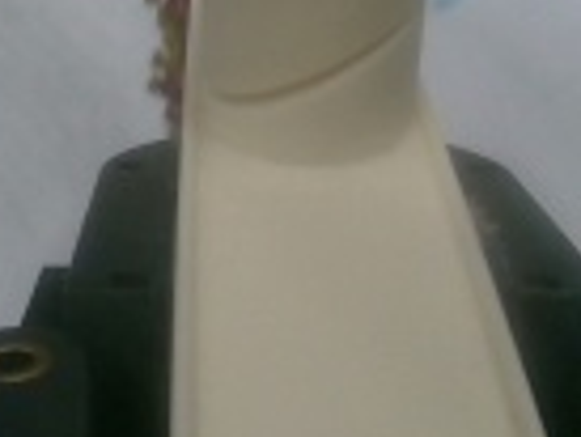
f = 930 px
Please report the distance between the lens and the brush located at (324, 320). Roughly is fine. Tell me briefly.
Its depth is about 82 mm.

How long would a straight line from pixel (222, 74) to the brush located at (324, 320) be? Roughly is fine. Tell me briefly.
About 30 mm.

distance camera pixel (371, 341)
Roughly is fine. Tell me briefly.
Somewhere near 80 mm.

